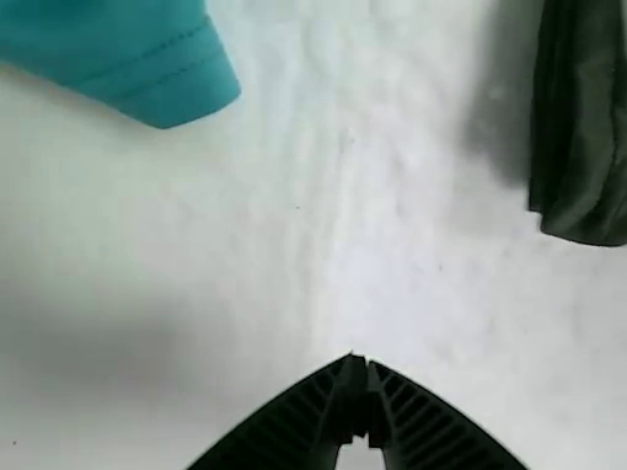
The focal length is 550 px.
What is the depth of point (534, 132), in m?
0.171
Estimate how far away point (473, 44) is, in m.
0.159
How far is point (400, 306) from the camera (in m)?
0.204
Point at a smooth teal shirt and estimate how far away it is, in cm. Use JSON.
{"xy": [137, 55], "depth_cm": 13.1}
